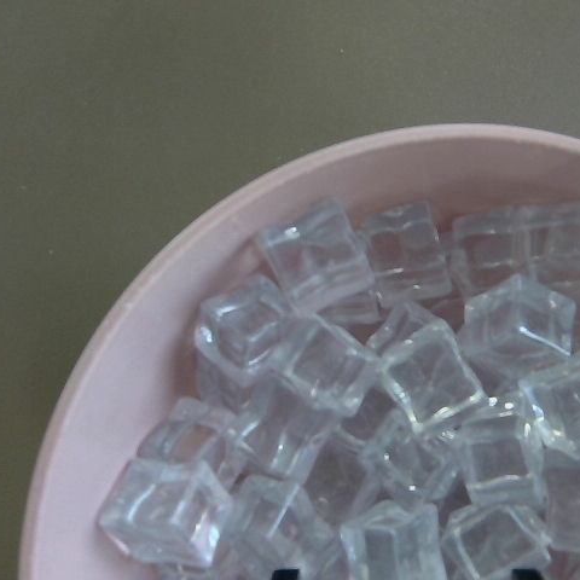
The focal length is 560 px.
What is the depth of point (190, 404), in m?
0.178
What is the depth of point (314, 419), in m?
0.166
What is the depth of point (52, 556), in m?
0.136
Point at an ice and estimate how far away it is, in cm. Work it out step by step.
Pixel: (166, 512)
Opposite edges: (104, 506), (229, 517)
Span in the image = sqrt((229 - 104)^2 + (517 - 506)^2) = 125 px
Physical span: about 3.6 cm
Depth = focal length * physical span / span in the image = 560 * 3.6 / 125 = 16.1 cm
